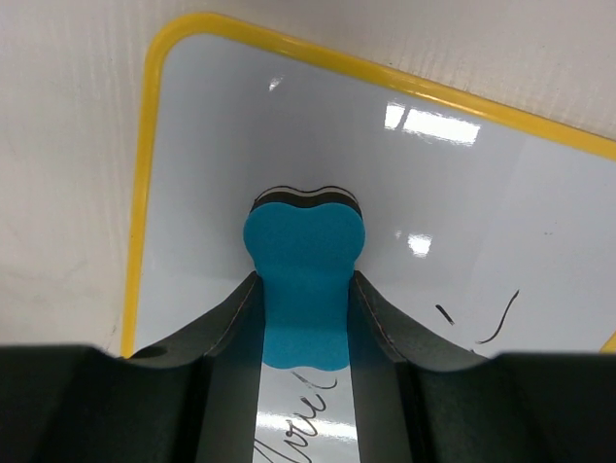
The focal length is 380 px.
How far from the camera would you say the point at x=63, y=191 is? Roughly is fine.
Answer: About 0.14m.
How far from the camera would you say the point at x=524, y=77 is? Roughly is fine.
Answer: About 0.12m.
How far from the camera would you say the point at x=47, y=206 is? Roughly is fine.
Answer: About 0.15m.
